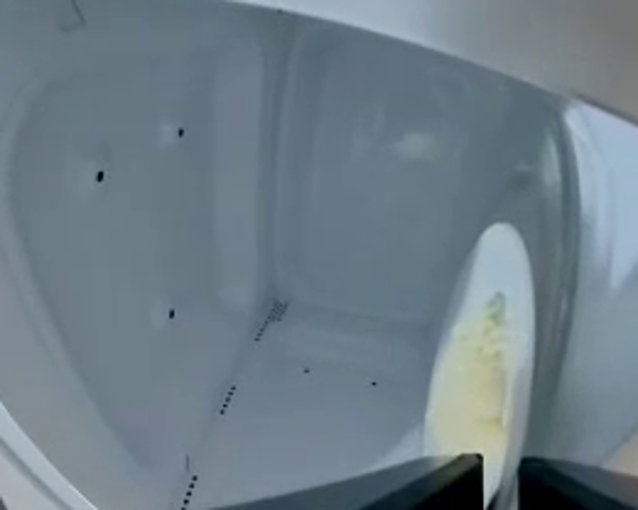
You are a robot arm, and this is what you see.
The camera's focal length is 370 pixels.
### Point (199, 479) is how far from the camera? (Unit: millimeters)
247

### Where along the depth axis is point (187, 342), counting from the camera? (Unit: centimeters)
30.8

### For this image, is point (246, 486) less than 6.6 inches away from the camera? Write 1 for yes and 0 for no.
0

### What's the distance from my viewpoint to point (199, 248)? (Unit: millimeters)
314

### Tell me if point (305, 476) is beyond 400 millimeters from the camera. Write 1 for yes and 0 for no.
0

